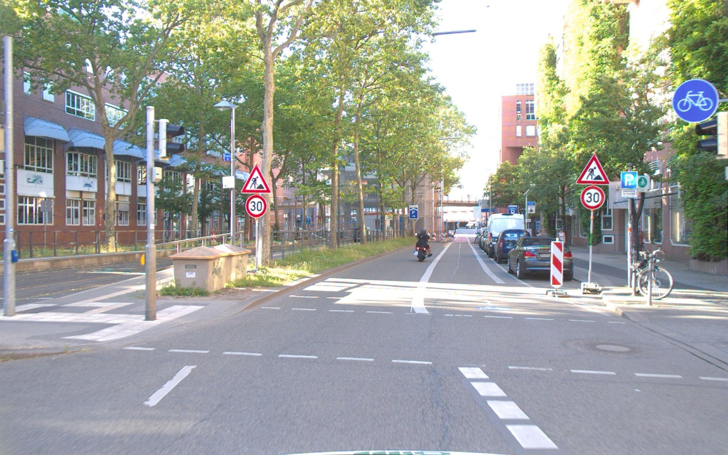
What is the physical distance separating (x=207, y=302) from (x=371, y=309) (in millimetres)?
3183

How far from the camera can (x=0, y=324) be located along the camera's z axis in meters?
9.36

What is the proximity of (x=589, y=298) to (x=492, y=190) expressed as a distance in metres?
63.5

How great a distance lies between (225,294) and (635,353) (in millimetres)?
8379

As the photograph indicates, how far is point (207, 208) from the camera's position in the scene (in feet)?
253

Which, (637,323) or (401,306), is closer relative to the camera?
(637,323)

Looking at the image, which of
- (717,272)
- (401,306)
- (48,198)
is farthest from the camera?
(48,198)

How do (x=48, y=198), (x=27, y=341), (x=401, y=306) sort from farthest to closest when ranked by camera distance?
1. (x=48, y=198)
2. (x=401, y=306)
3. (x=27, y=341)

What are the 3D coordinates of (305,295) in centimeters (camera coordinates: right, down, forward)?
(-147, 157, 1404)

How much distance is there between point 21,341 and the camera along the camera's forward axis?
25.4 ft

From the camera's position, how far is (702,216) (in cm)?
2210

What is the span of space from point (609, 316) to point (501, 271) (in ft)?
38.8

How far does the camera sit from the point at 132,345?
26.3 feet

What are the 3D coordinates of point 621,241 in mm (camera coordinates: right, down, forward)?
(16411, 1091, 39942)

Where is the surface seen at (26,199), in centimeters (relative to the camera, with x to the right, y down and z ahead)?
(-2532, -171, 4512)

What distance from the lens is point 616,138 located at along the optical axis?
2698 cm

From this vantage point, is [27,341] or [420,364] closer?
[420,364]

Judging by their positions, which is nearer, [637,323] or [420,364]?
[420,364]

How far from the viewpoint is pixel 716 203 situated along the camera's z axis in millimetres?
17709

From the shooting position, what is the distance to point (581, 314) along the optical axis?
1166cm

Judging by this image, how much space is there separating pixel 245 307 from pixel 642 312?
293 inches

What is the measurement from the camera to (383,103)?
4262 centimetres

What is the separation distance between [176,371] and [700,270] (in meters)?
22.0
